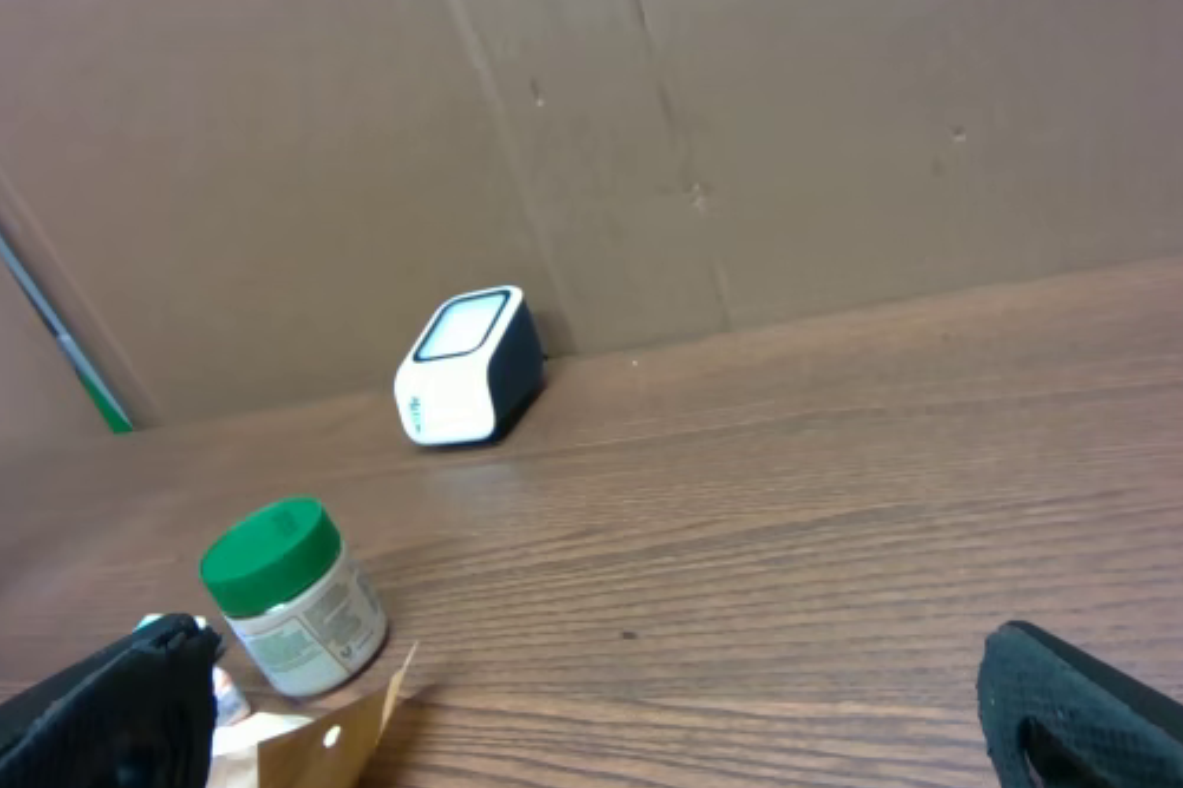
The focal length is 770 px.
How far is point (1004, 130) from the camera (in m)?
0.516
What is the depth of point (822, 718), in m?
0.291
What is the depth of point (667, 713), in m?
0.316
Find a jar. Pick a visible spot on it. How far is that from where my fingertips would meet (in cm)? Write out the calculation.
Where the fingertips would meet: at (614, 658), depth ≈ 9.5 cm
Jar: at (279, 572), depth ≈ 36.6 cm
Forward = object depth - fingertip depth = 36.6 - 9.5 = 27.1 cm
Right of the fingertips ≈ -16.1 cm
Down from the fingertips ≈ 5.9 cm
Distance = sqrt(forward^2 + right^2 + down^2) = sqrt(27.1^2 + (-16.1)^2 + 5.9^2) = 32.1 cm
